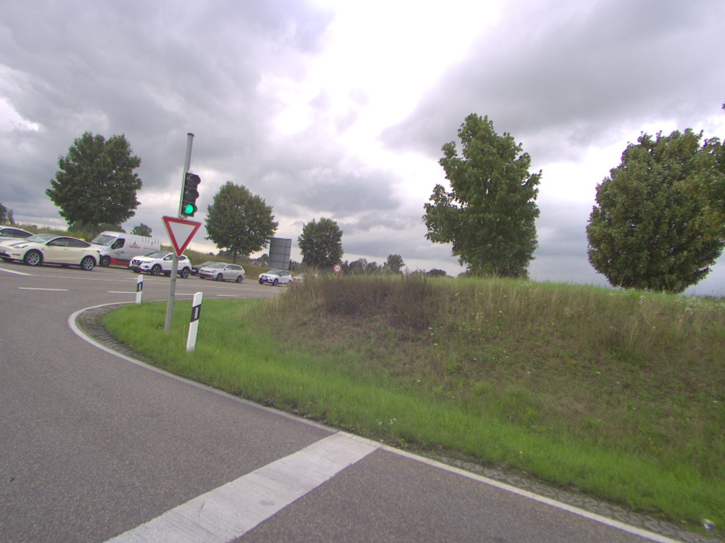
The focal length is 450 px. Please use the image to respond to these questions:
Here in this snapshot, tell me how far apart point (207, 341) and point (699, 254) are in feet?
108

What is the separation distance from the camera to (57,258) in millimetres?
21698

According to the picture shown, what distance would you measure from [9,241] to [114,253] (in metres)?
8.89

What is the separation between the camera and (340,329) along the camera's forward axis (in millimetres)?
9639

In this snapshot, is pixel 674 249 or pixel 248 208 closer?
pixel 674 249

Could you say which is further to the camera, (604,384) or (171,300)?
(171,300)

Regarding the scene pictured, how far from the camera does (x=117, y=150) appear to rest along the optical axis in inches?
1584

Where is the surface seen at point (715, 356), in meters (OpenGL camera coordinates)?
(5.18, -1.21, -6.70)

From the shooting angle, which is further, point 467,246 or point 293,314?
point 467,246

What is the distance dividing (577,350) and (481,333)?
1.60 meters

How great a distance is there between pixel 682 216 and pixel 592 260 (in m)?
6.56

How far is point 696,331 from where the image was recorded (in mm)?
7184

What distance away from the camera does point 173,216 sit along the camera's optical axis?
8601mm

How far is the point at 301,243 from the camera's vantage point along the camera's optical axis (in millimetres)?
74209

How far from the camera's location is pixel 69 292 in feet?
42.9

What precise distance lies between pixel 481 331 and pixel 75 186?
41.2 meters

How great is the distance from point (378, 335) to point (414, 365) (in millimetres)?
1310

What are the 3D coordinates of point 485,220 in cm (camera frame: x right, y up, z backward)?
(419, 167, -1538)

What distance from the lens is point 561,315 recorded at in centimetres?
832

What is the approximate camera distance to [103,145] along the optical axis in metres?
40.9

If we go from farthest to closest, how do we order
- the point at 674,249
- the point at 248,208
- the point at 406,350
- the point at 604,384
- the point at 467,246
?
the point at 248,208
the point at 674,249
the point at 467,246
the point at 406,350
the point at 604,384

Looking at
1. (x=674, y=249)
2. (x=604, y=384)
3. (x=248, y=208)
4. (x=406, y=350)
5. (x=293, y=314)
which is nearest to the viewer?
(x=604, y=384)

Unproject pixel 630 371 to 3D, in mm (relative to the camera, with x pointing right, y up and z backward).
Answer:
(4007, -1445, -6785)
